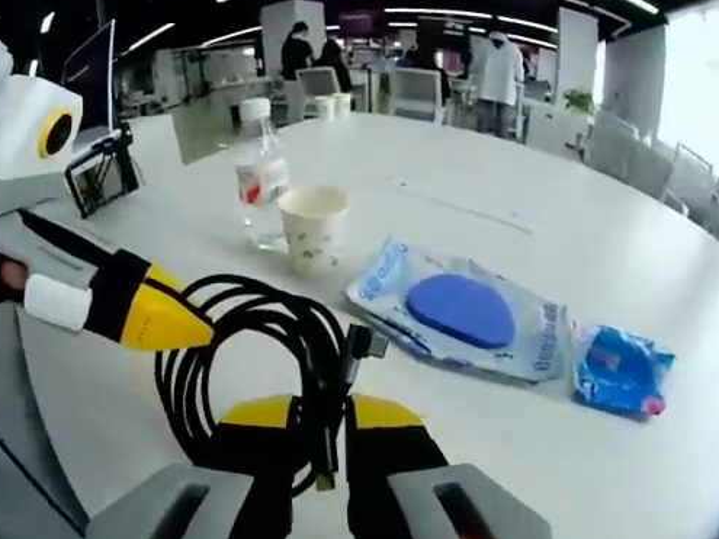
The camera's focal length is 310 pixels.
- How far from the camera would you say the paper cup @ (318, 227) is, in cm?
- Depth: 28 cm.
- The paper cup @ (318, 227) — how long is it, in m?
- I'd put the paper cup @ (318, 227) at 0.09 m.
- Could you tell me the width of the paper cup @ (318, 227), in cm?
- Looks like 6 cm.
